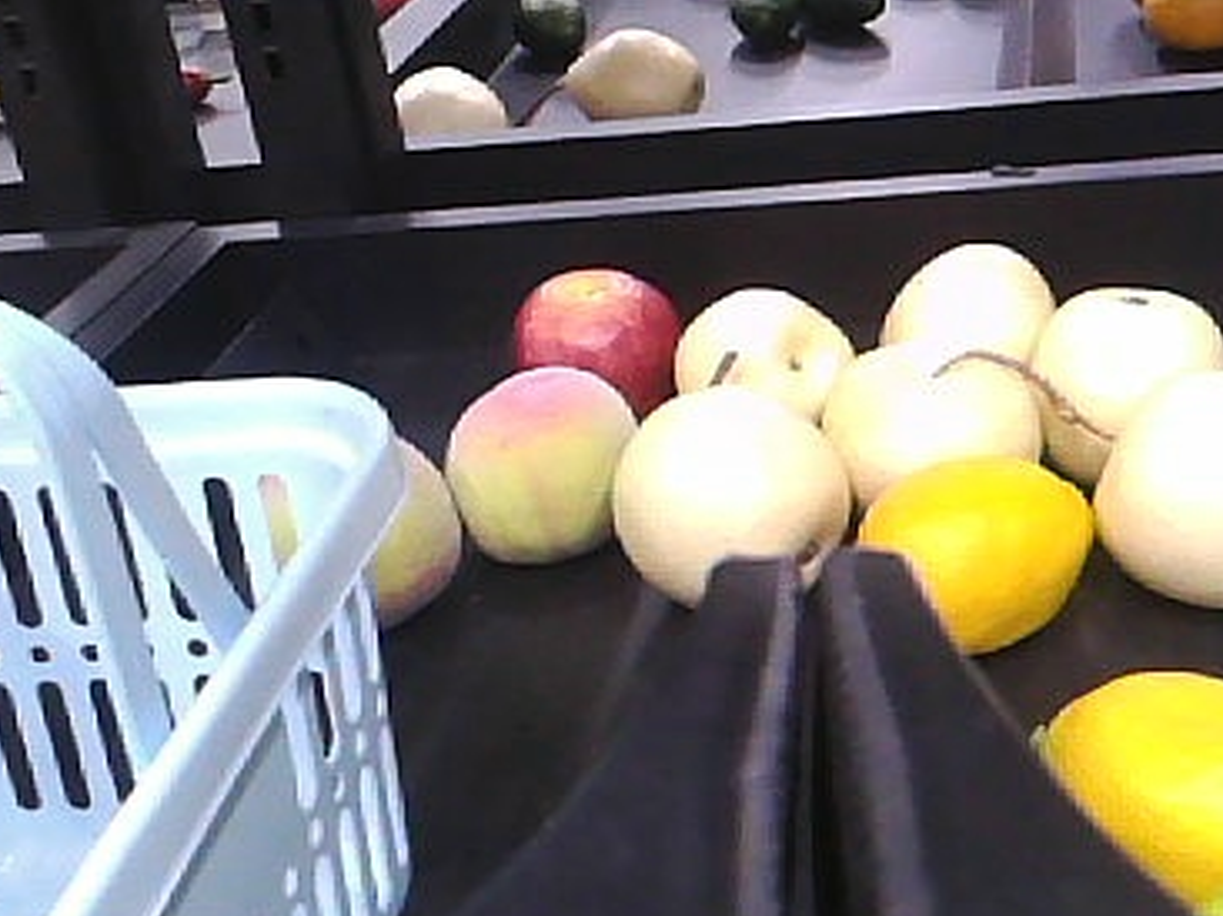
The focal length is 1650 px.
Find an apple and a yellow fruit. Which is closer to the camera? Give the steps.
Apple: pixel (599, 322), depth ≈ 70.9 cm
Yellow fruit: pixel (994, 533), depth ≈ 54.8 cm
Compare the depths: 54.8 < 70.9
Closer to the camera: yellow fruit
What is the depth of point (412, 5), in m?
1.252
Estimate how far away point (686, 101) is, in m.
1.075
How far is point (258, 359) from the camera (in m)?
0.811
